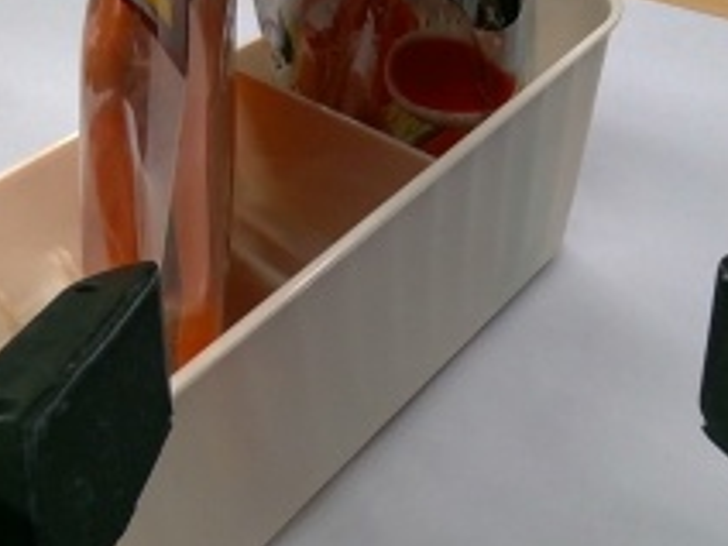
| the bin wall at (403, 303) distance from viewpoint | 7.1 in |
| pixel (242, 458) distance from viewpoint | 6.2 in |
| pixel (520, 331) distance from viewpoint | 9.5 in |
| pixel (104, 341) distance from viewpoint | 3.0 in |
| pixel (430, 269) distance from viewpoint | 7.2 in |
